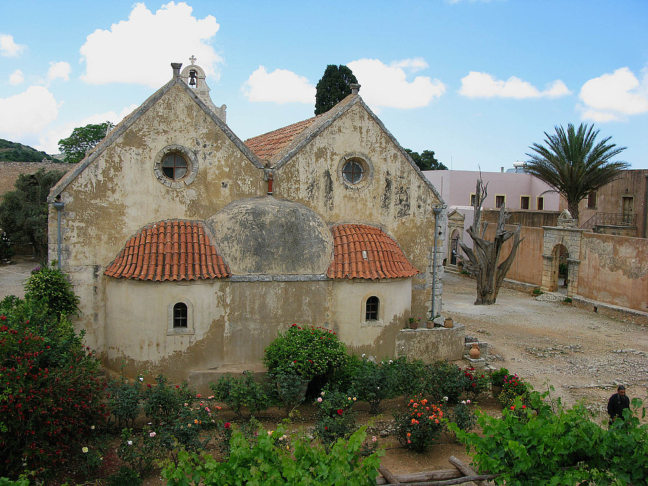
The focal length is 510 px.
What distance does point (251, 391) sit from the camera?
12031mm

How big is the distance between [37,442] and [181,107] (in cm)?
901

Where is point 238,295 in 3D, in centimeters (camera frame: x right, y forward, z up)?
(-233, 1395, -143)

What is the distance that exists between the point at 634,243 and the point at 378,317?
16676 millimetres

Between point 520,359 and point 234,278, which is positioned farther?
point 520,359

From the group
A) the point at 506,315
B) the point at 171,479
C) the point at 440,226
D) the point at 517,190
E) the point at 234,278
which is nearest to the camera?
the point at 171,479

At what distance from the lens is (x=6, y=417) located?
27.9 feet

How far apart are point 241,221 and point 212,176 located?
1.62 meters

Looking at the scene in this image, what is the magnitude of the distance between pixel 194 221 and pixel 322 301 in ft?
14.2

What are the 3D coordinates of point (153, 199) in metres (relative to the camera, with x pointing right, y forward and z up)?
(-4.76, 14.20, 1.22)

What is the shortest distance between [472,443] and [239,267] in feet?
25.7

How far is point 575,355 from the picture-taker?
61.6 ft

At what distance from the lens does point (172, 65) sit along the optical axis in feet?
45.9

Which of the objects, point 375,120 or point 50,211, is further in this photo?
point 375,120

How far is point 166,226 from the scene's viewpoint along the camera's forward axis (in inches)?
562

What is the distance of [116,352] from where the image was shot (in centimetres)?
1368

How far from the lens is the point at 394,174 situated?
53.3ft

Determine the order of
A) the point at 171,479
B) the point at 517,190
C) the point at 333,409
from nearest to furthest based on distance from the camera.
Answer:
1. the point at 171,479
2. the point at 333,409
3. the point at 517,190

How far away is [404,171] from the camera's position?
16344mm

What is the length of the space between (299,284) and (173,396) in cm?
461

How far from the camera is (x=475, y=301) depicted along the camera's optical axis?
28406 millimetres

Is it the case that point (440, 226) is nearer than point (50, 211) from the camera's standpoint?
No

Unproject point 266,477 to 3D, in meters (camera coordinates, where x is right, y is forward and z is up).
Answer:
(-0.81, 7.22, -3.32)
